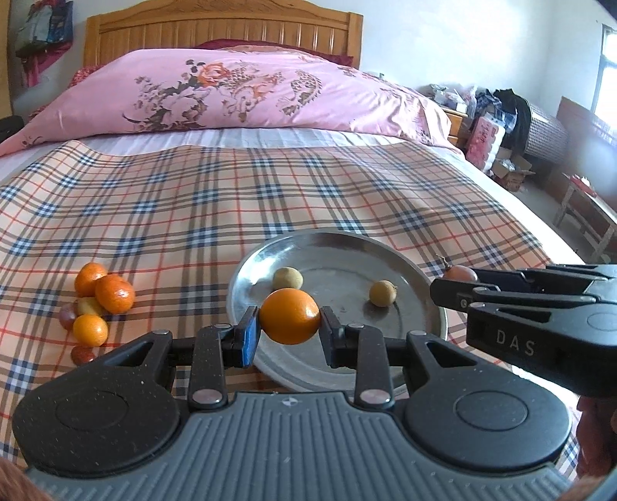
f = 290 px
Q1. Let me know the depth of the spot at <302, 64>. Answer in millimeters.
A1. Approximately 989 mm.

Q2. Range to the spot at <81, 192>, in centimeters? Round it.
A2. Depth: 43 cm.

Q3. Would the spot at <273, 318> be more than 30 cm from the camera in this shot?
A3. no

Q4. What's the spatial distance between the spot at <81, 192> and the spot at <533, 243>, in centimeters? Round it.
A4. Close to 81 cm.

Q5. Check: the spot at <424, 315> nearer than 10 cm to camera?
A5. no

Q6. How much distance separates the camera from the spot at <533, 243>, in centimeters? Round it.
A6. Roughly 35 cm from the viewpoint.

